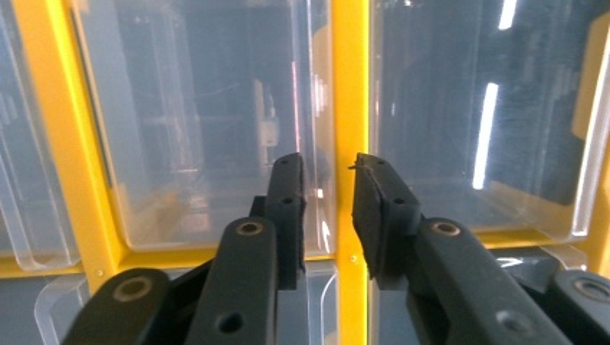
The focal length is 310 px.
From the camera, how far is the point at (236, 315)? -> 4.9 cm
